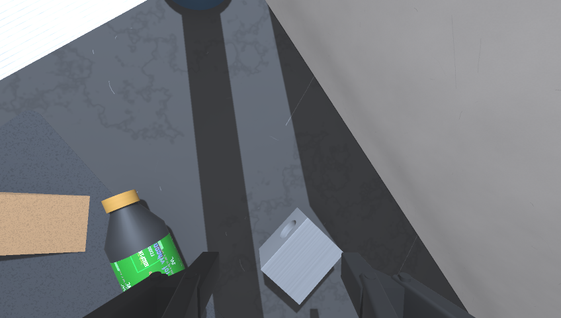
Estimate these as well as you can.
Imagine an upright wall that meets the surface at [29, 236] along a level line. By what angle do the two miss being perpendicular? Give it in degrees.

~10°

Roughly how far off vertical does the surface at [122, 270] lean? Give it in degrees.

~70°

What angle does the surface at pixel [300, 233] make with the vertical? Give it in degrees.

~90°

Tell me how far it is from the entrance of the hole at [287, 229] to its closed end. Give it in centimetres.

~0.8 cm

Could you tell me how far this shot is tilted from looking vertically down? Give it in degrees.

~8°

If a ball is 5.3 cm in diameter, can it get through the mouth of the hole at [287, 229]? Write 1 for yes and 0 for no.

0

